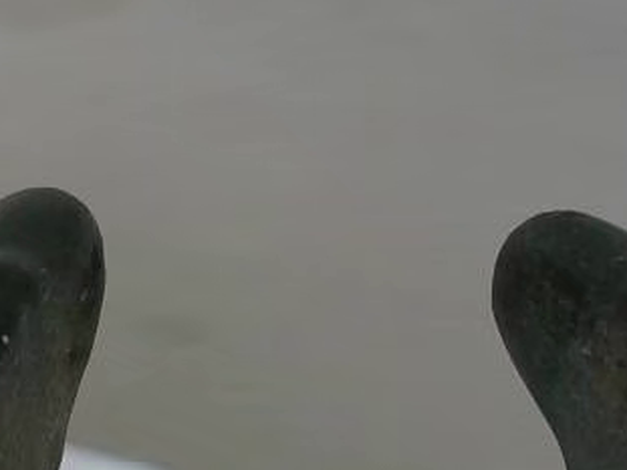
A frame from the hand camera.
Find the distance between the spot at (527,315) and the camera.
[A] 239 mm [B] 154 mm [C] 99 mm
[C] 99 mm
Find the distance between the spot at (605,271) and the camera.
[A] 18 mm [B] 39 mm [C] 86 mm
[C] 86 mm
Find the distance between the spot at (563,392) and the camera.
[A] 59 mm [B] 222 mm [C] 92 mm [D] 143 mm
[C] 92 mm
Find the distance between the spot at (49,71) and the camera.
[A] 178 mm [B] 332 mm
[B] 332 mm
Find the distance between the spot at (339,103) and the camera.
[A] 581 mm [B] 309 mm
[B] 309 mm
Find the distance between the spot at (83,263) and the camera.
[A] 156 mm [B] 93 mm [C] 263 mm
[B] 93 mm
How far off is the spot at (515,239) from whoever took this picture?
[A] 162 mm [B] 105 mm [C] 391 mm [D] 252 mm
[B] 105 mm
